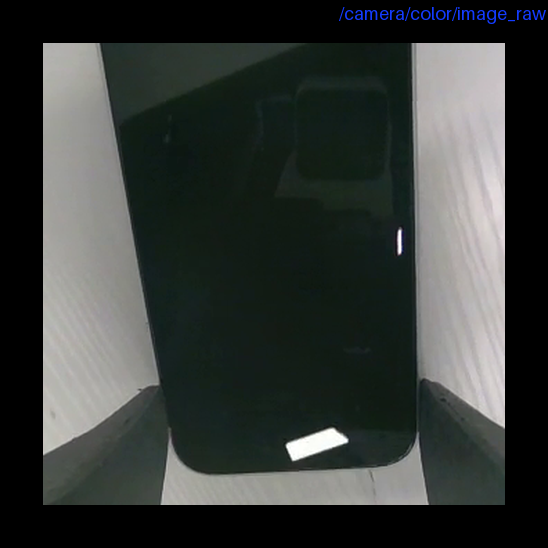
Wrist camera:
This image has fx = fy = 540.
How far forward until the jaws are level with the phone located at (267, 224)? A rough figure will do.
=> 0.02 metres
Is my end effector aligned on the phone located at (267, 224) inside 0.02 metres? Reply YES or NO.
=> NO
